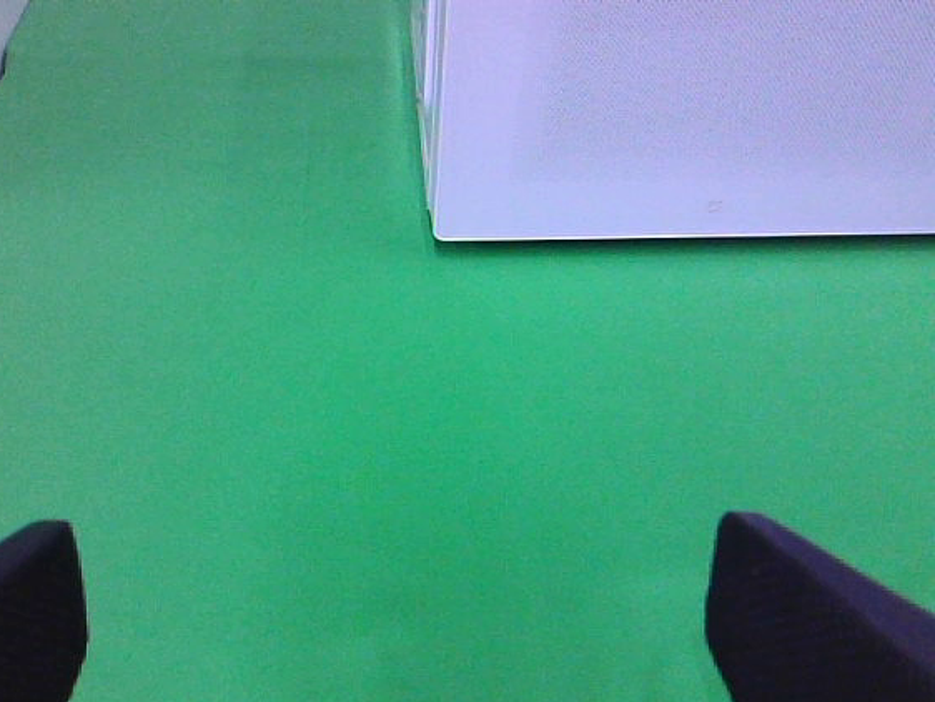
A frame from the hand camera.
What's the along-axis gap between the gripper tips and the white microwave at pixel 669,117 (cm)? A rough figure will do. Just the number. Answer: 40
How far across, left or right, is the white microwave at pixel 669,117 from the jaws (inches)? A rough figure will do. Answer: 7 to the right
